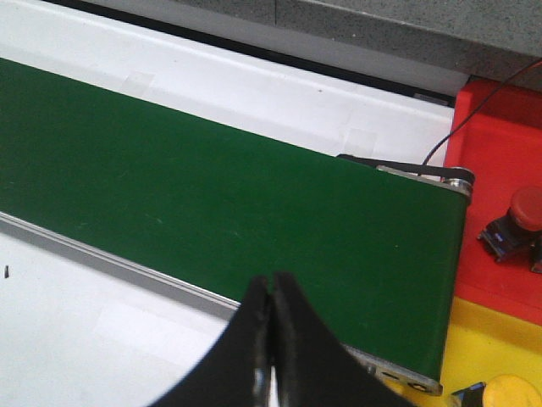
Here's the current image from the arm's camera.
(1) Taking image rows numbered from the bottom, is the row of the red button at pixel 526,205 minus the row of the yellow button at pixel 506,390 positive or negative?
(A) positive
(B) negative
Solution: A
(2) Suppose a half-photo thumbnail must include the part of the red tray at pixel 500,144. Which half, left or right, should it show?
(A) left
(B) right
Solution: B
(3) If the image were mistakenly rotated 180 degrees, which side of centre would the red button at pixel 526,205 land on, right or left?
(A) right
(B) left
Solution: B
